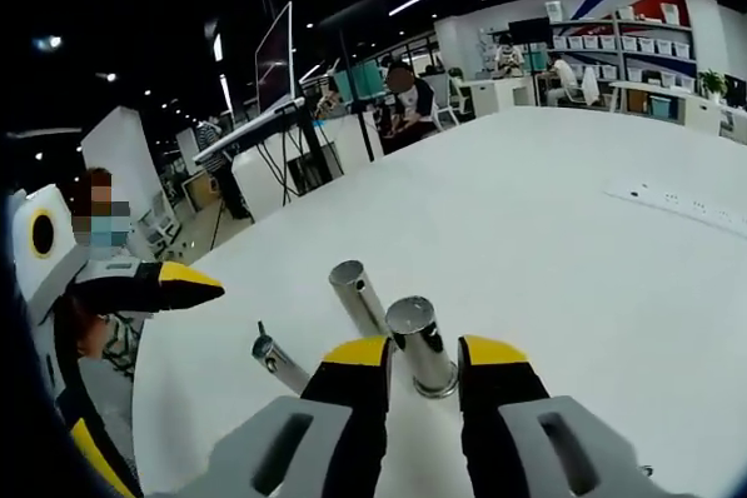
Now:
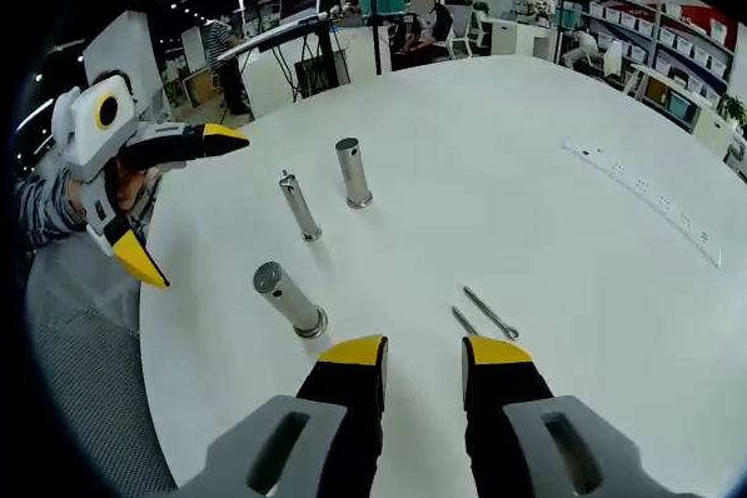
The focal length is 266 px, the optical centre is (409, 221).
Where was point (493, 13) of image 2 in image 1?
[467, 76]
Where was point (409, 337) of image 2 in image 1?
out of view
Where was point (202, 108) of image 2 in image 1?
[204, 213]
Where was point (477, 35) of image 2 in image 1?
[458, 102]
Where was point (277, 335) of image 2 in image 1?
out of view
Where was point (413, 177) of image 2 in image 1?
[450, 289]
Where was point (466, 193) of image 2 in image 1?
[528, 297]
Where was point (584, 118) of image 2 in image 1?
[607, 153]
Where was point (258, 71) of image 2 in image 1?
[251, 174]
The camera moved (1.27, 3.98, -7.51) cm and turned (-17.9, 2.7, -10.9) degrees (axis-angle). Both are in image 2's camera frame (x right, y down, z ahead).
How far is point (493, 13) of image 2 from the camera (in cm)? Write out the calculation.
In image 1: (467, 76)
Lens distortion: too large to triangulate
Estimated depth ≈ 382.9 cm
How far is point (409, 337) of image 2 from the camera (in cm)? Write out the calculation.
In image 1: out of view, so can't triangulate
Estimated depth ≈ 16.1 cm
